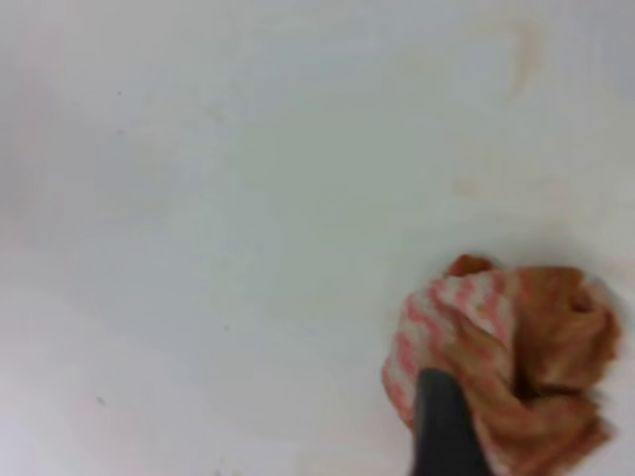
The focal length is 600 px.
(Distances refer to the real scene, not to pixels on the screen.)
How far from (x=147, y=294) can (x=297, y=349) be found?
0.307 feet

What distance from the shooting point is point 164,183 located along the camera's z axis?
36.1 cm

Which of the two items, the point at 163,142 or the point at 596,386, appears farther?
the point at 163,142

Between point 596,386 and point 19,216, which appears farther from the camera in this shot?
point 19,216

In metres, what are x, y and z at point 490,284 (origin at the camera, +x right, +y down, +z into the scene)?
(0.090, 0.014, 0.298)

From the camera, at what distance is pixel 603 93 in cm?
33.1

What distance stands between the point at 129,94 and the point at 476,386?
0.870ft

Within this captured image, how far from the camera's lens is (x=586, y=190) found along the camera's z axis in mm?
322

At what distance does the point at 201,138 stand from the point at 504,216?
0.180 meters

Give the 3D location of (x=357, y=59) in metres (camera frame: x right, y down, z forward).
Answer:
(0.030, -0.115, 0.356)

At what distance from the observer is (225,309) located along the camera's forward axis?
339 mm

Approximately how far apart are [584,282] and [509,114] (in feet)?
0.329

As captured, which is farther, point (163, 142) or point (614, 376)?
point (163, 142)

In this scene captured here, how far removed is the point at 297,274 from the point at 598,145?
0.176 meters

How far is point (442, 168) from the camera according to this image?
337mm

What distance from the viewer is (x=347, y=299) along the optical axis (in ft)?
1.080

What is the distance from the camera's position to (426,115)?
34.5cm

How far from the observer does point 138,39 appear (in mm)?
384

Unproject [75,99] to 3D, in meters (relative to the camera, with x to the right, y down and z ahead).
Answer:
(-0.145, -0.098, 0.382)

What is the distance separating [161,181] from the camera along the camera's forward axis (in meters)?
0.361

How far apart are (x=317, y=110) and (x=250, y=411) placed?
175 millimetres
